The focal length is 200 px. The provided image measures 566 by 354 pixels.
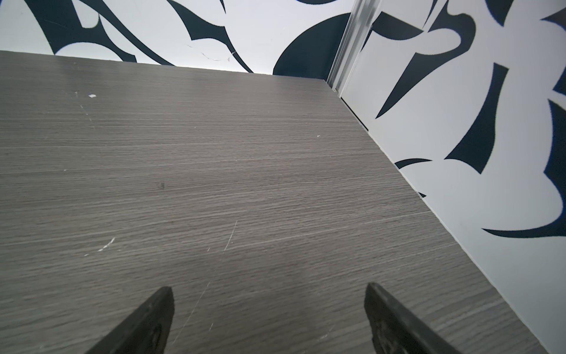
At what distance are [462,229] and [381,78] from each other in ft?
0.906

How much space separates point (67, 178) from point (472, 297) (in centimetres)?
38.7

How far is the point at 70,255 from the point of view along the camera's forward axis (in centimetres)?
14.3

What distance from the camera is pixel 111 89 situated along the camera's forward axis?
280 mm

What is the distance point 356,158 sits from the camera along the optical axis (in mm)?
285

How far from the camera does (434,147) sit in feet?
0.979

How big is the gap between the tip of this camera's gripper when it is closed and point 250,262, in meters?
0.073

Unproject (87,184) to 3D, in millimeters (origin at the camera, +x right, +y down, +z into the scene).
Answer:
(-167, 4, 181)

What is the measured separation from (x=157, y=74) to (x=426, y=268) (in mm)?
438

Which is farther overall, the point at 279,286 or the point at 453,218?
the point at 453,218

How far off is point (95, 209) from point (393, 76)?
46.1 cm

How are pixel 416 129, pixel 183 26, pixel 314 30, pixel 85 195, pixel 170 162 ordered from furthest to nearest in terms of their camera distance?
pixel 314 30 → pixel 183 26 → pixel 416 129 → pixel 170 162 → pixel 85 195

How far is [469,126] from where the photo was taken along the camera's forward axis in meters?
0.257

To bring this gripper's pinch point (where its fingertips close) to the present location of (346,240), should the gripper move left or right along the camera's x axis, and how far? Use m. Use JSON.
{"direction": "right", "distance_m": 0.077}

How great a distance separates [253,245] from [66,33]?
1.455ft

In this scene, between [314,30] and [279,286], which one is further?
[314,30]

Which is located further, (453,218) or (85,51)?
(85,51)

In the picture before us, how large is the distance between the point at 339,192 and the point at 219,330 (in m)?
0.174

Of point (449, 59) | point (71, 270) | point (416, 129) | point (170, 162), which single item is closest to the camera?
point (71, 270)

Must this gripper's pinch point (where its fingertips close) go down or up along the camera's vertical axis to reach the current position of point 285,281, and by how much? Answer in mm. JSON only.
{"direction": "down", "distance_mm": 27}

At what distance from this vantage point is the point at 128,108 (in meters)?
0.261

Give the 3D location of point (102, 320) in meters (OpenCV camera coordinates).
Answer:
(-0.105, 0.083, 0.124)

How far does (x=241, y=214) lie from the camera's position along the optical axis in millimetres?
191

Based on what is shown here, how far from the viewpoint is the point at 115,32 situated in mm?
335

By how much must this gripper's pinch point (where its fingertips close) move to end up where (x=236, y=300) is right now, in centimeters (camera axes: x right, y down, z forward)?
(-2.3, 3.2, 5.0)

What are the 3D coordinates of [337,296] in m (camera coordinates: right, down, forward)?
(0.054, 0.089, 0.159)

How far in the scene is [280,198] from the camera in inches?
8.36
